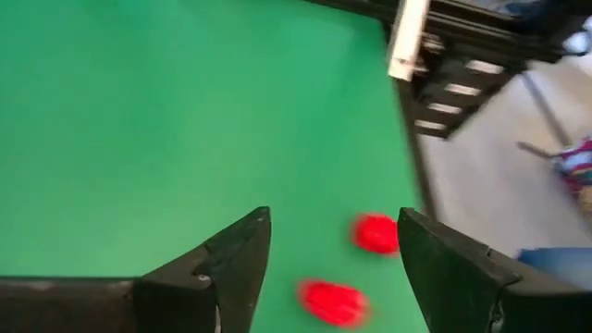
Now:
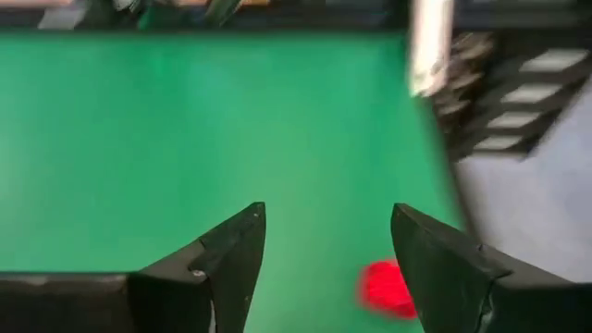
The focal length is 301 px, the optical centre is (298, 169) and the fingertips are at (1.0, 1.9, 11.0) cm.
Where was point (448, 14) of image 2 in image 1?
[423, 18]
